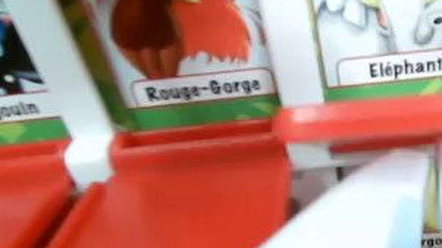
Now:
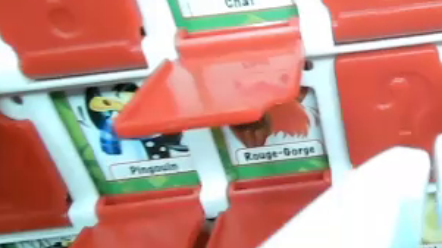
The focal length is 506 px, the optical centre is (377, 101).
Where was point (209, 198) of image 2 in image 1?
[80, 159]
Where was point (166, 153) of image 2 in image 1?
[16, 86]
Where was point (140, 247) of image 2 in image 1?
out of view
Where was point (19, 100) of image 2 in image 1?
out of view
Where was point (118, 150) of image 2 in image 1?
out of view
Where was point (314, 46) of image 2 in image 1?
out of view
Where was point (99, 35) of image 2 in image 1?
out of view
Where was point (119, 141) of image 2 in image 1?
out of view
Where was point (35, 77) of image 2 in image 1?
out of view
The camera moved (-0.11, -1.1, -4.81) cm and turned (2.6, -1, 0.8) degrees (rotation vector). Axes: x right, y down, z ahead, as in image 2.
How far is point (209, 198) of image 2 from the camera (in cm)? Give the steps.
Same point in image 1: (80, 159)
Lens distortion: small
With the camera's turn undone = (80, 159) rotated by (-2.6, 1, -0.8) degrees = (91, 186)
Parallax in x = 91 - 209 = -118 px
Pixels from centre = 91 - 377 = -286 px
Depth = (focal length × move right - pixels from centre × move ahead) / parallax = (506 × (-0.11) - (-286) × (-4.81)) / (-118) = (-55.66 - 1375.66) / (-118) = -1431.32 / (-118) = 12.1 cm
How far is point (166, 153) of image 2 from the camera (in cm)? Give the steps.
Same point in image 1: (16, 86)
Lens distortion: small
With the camera's turn undone = (16, 86) rotated by (-2.6, 1, -0.8) degrees = (29, 114)
Parallax in x = 29 - 166 = -137 px
Pixels from centre = 29 - 377 = -348 px
Depth = (focal length × move right - pixels from centre × move ahead) / parallax = (506 × (-0.11) - (-348) × (-4.81)) / (-137) = (-55.66 - 1673.88) / (-137) = -1729.54 / (-137) = 12.6 cm
